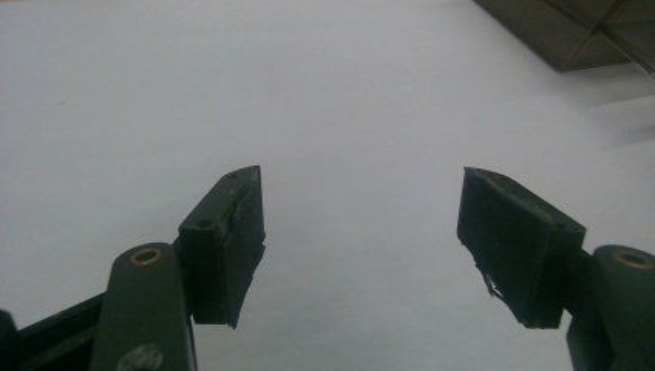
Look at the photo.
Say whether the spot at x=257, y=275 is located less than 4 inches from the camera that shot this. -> no
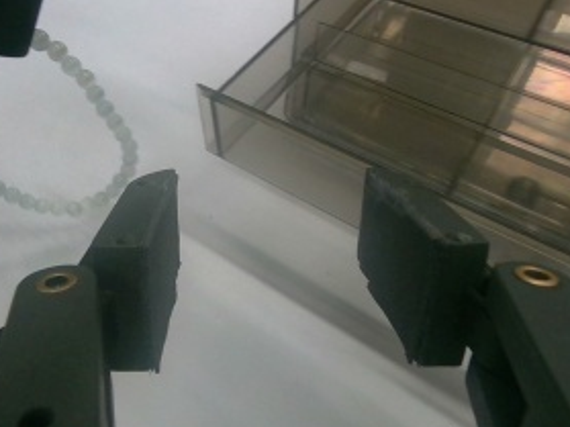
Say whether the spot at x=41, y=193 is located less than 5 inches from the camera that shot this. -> no
